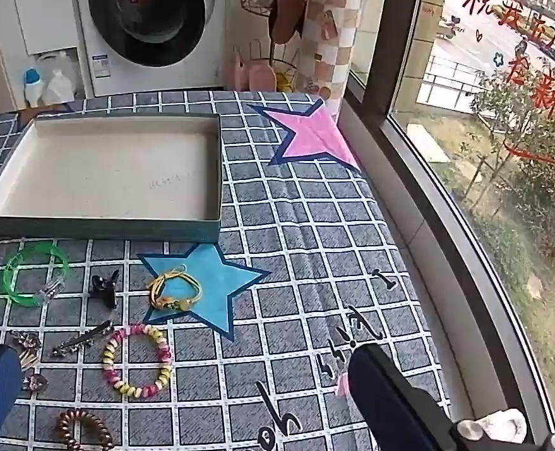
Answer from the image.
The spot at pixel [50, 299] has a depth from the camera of 33.7 centimeters.
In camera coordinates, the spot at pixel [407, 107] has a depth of 133.4 centimeters.
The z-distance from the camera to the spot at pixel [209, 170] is 49.4 centimeters.
